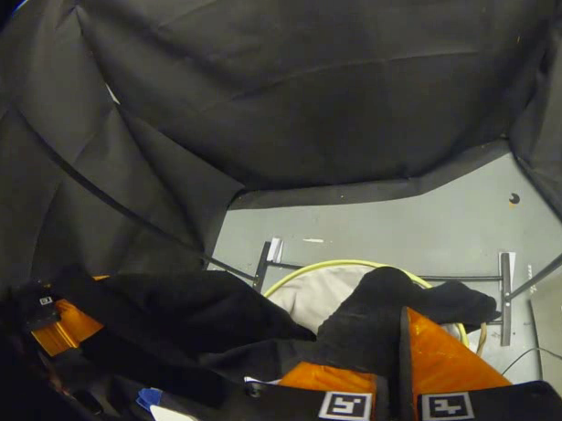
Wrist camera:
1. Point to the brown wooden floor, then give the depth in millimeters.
I can't see the brown wooden floor here.
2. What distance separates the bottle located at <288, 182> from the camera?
I can't answer that: there isn't a bottle in the photo.
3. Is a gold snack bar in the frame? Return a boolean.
False
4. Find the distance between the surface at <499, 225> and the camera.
Somewhere near 776 mm.
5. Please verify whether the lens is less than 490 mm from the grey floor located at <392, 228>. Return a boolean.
False
